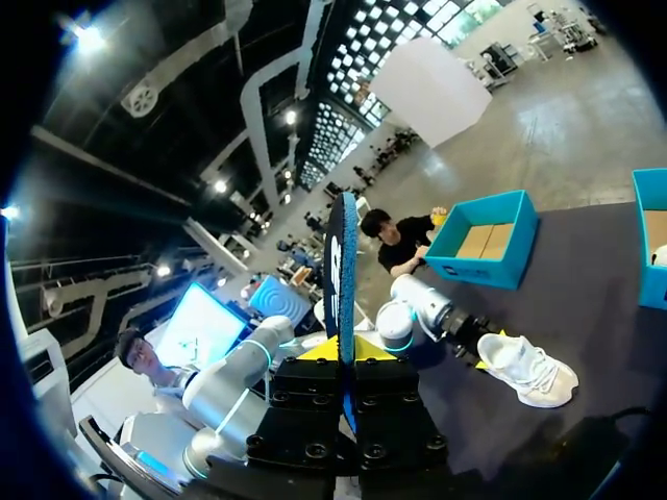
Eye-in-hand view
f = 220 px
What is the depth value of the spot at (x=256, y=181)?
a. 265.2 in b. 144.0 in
a
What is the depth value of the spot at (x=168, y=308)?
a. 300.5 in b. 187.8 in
b
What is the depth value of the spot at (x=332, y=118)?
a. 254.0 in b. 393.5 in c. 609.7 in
a
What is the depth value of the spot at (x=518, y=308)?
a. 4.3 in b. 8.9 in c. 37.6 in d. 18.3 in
d
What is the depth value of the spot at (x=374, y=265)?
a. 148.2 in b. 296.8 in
a
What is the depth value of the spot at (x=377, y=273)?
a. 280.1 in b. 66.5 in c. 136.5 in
c
